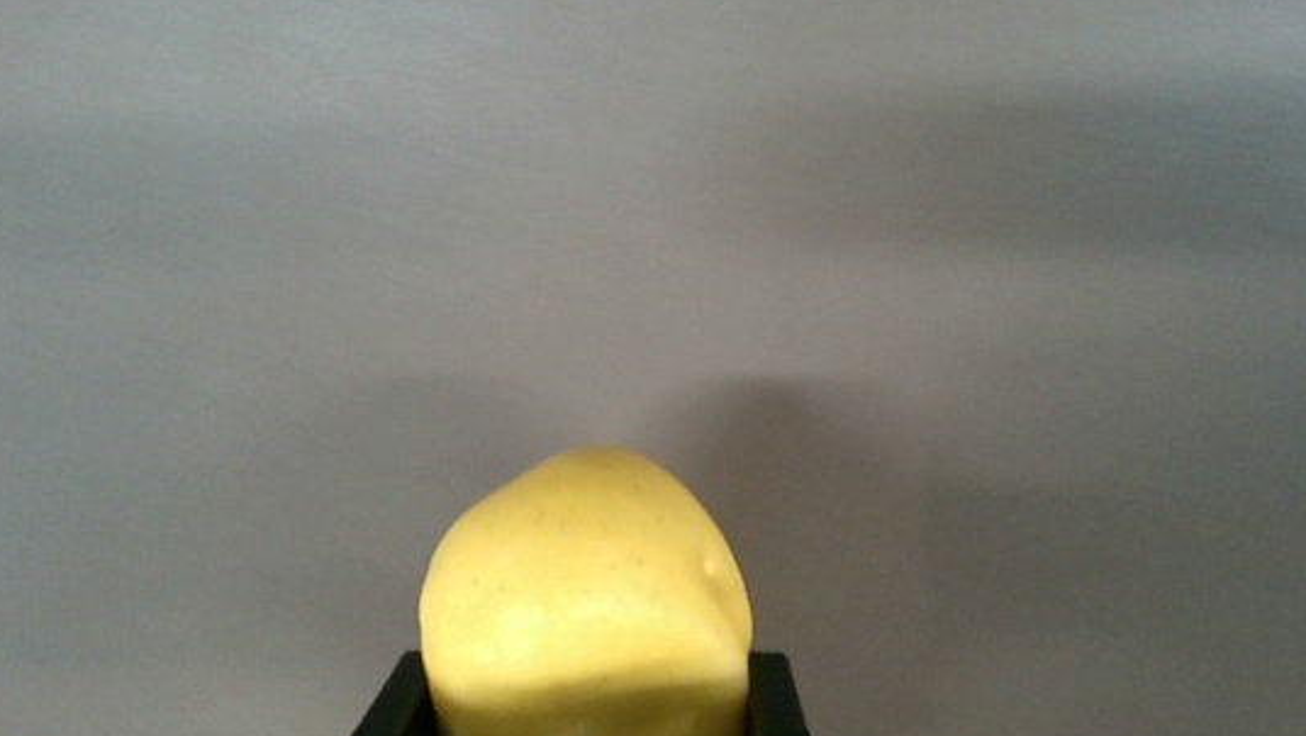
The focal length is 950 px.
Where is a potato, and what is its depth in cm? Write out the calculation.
Pixel: (585, 571)
Edges: (434, 704), (744, 704)
Apparent size = 744 − 434 = 310 px
Actual size ≈ 4.3 cm
Depth = focal length × actual size / apparent size = 950 × 4.3 / 310 = 13.2 cm
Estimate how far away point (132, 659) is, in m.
0.250
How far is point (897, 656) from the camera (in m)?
0.219
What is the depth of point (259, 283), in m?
0.217
